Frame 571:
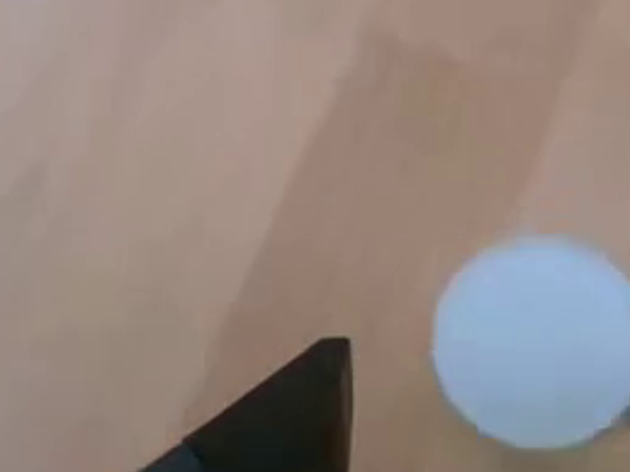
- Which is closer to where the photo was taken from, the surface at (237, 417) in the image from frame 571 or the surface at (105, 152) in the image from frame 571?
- the surface at (237, 417) in the image from frame 571
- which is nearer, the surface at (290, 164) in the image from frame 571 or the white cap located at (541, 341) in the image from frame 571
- the white cap located at (541, 341) in the image from frame 571
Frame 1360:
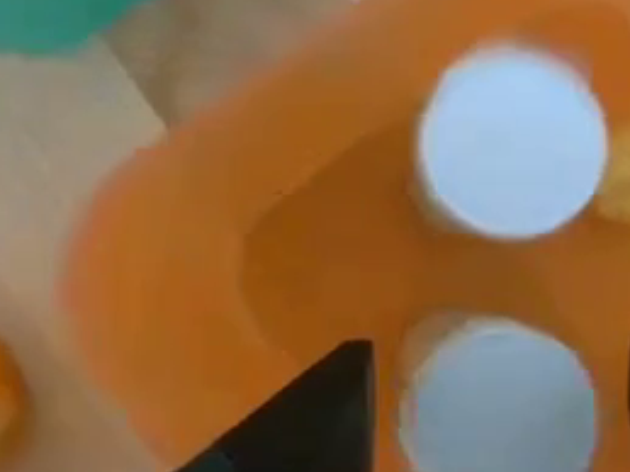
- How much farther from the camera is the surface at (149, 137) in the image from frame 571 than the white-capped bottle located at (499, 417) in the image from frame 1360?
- 8.0cm
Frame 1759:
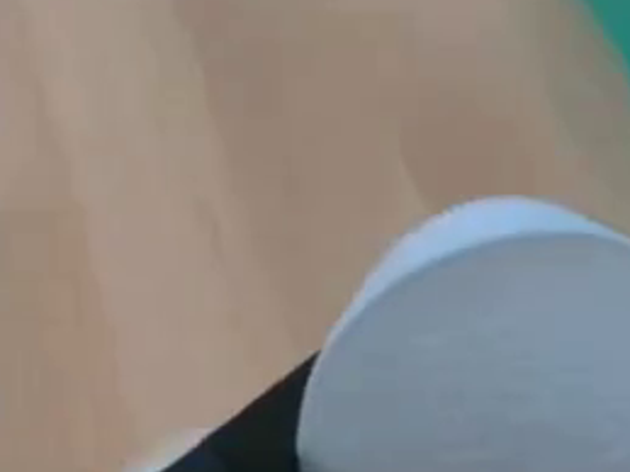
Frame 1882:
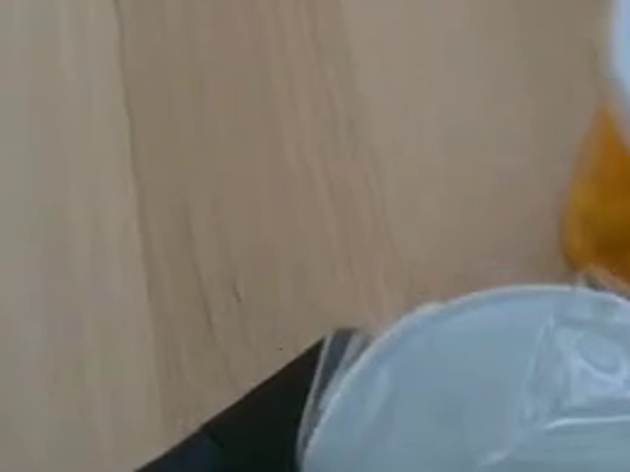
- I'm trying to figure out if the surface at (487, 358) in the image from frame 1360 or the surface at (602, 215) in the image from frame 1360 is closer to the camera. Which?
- the surface at (487, 358) in the image from frame 1360
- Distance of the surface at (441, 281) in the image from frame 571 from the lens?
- 15.6cm
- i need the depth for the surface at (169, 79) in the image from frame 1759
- 24.5cm
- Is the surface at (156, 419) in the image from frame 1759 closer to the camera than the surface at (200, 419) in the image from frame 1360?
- no
